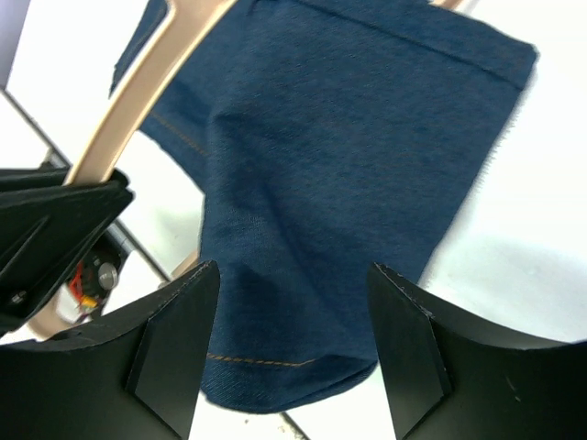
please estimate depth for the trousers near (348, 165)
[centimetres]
Approximately 23.2 centimetres.
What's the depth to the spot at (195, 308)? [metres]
Approximately 0.117 metres.
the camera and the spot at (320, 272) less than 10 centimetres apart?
No.
